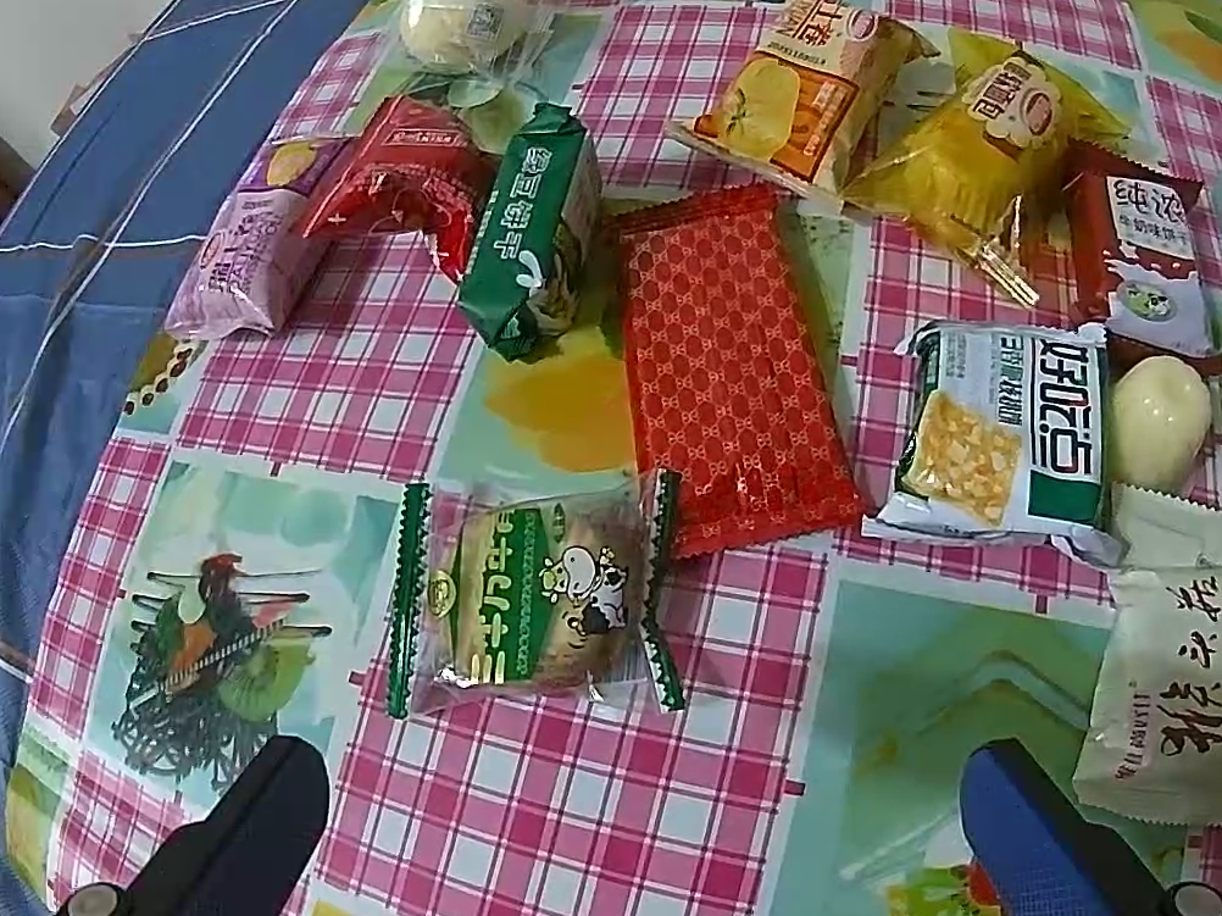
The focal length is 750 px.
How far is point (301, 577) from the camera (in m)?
0.22
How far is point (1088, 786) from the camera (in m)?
0.15
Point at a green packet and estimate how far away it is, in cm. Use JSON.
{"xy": [511, 597], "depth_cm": 18.7}
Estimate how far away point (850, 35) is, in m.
0.21
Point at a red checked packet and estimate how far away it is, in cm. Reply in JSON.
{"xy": [728, 399], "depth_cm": 20.5}
